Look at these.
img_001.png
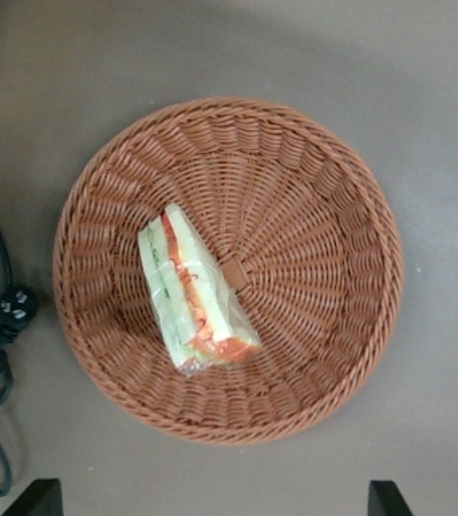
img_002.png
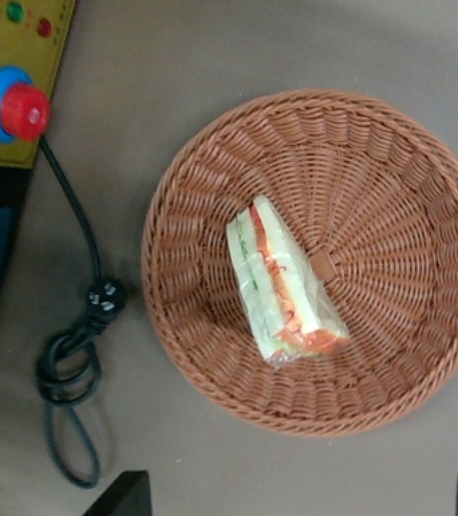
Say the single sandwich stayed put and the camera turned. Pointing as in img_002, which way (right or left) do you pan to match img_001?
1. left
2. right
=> 2
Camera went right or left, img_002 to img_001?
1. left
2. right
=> 2
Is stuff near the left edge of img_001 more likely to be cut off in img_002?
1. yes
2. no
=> 2
